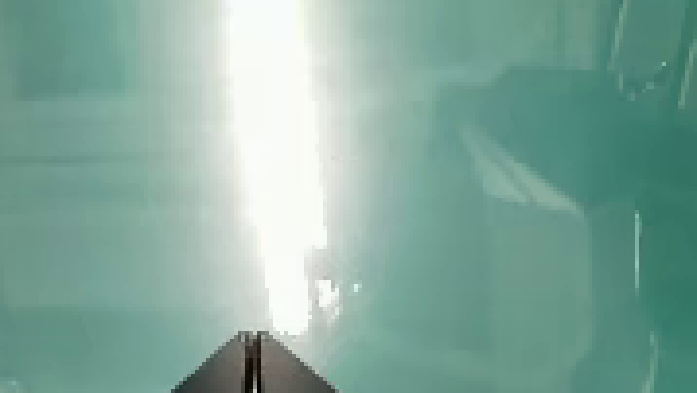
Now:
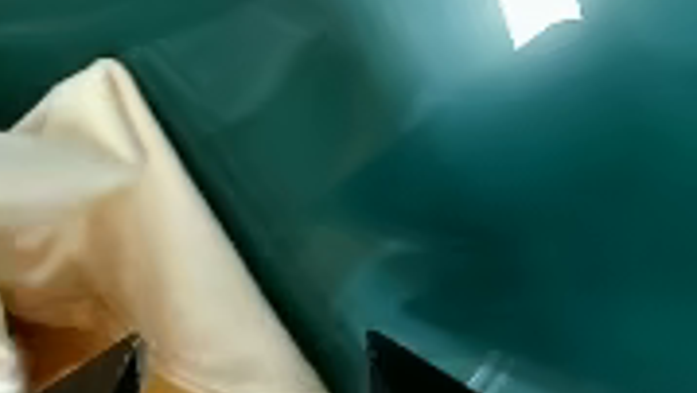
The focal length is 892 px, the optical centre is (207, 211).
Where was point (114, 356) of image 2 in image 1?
on the gripper
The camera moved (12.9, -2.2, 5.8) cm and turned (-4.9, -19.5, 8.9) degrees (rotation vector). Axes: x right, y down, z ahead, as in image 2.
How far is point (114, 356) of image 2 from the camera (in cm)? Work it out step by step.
Same point in image 1: it moves with the camera, so can't triangulate
Depth ≈ 15.2 cm
